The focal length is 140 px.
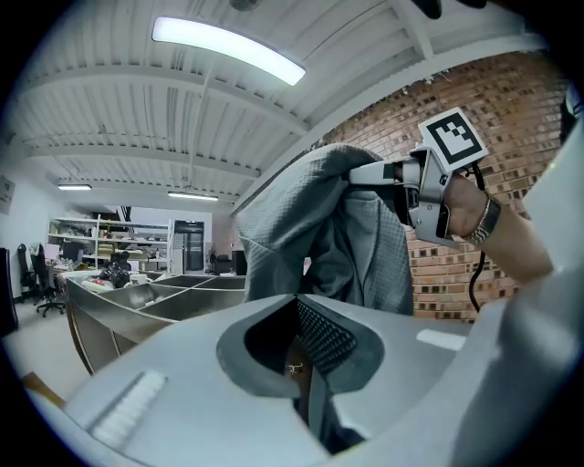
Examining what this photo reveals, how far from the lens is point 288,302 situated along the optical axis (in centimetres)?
9.3

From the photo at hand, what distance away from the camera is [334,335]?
0.205 feet

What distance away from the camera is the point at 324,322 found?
0.231 ft

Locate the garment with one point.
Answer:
(301, 229)
